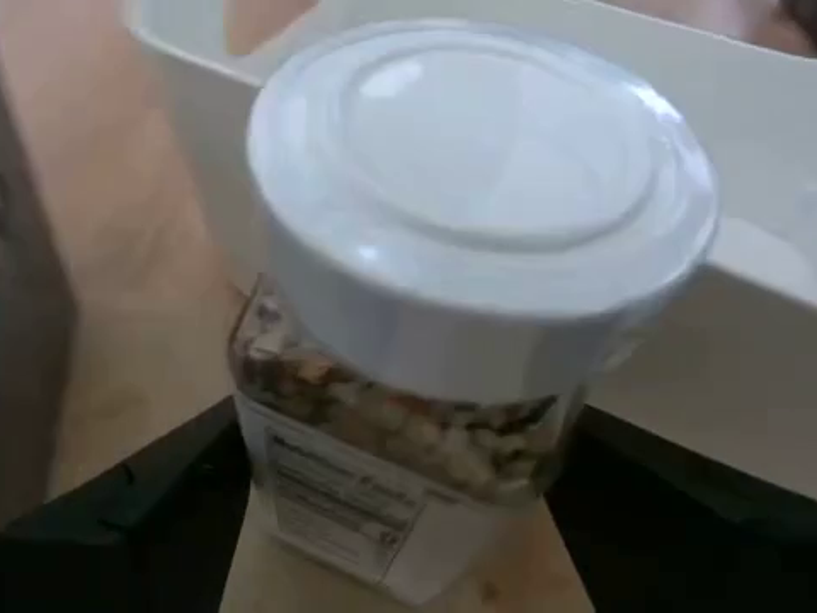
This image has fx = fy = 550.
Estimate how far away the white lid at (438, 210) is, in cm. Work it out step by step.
Physical span: about 4.9 cm
Edge pixels: (268, 210), (715, 210)
Span in pixels = 715 - 268 = 447 px
Distance from the camera = focal length * physical span / span in pixels = 550 * 4.9 / 447 = 6.0 cm
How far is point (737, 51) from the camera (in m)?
0.191
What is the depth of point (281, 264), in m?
0.062
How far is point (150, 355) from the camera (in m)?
0.162
